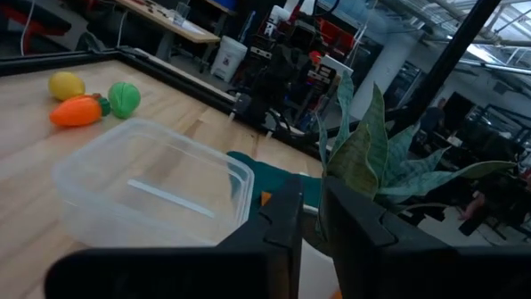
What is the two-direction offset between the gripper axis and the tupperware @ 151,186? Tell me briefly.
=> The gripper should go 7.2 inches left and 4.9 inches down.
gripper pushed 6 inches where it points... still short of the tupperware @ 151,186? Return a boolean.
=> True
